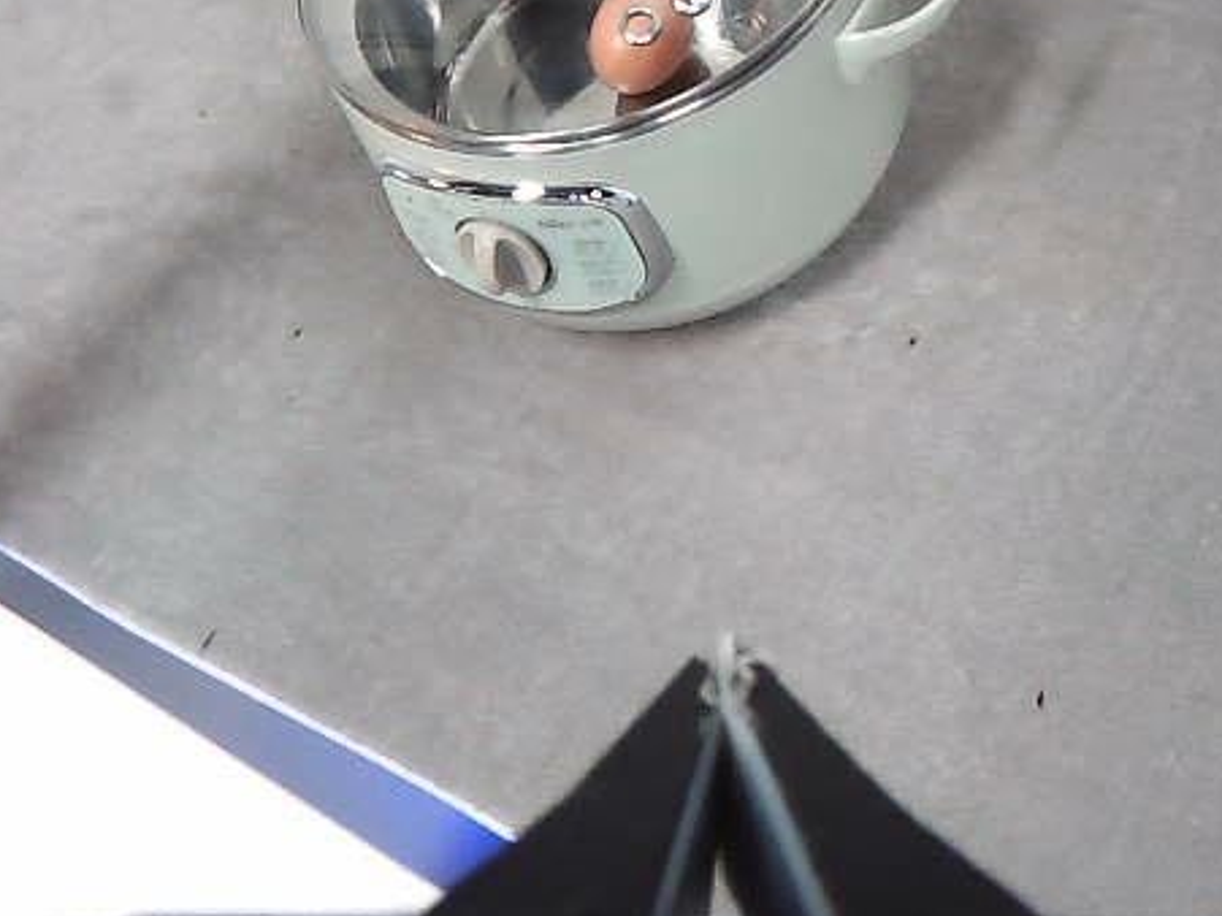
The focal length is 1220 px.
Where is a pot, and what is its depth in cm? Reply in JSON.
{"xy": [665, 210], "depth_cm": 45.8}
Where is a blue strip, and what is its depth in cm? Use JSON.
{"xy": [150, 630], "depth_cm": 52.6}
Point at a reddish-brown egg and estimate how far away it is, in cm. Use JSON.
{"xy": [640, 44], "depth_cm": 52.4}
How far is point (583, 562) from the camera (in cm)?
50.5
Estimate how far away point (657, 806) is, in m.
0.095
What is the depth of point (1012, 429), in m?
0.496
